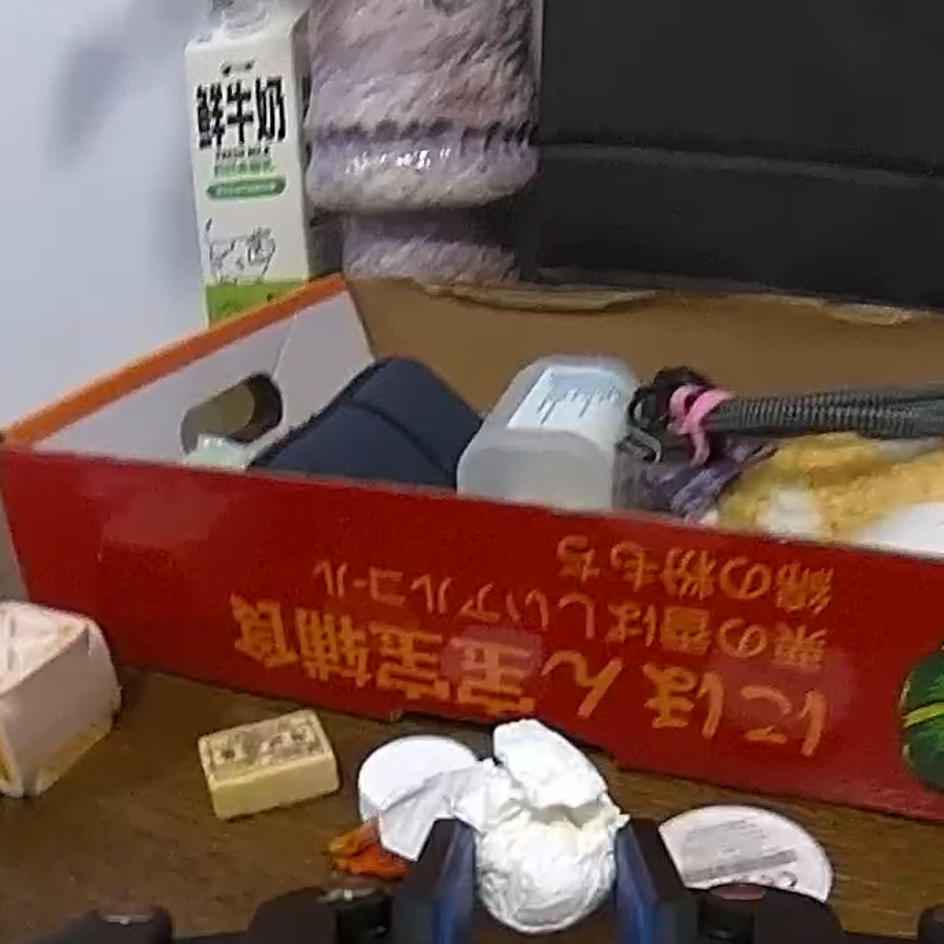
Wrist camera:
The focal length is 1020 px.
What does the yellow block measure across?
A) 2.4 inches
B) 1.3 inches
C) 4.5 inches
Answer: B
Which is closest to the camera between the white crumpled paper ball and the milk carton?
A) the white crumpled paper ball
B) the milk carton
Answer: A
Where along the depth axis is the white disc, counting from the camera?
A) 8.2 inches
B) 4.0 inches
Answer: A
Give an estimate of the distance between the cream cube near (15, 719) and the yellow block near (269, 767).
A) 4.7 inches
B) 2.7 inches
Answer: B
how far apart the white disc near (742, 850) and the red cardboard box near (544, 630)
A) 1.3 inches
B) 10.0 inches
C) 2.6 inches
D) 5.1 inches
Answer: C
